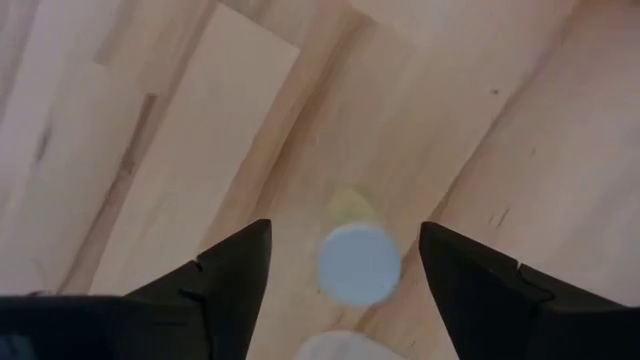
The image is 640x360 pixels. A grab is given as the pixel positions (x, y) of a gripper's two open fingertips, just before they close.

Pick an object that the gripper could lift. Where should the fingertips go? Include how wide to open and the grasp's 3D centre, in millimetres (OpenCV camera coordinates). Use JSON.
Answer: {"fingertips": [[292, 240], [411, 223]], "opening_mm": 47, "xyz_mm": [12, 19, 129]}

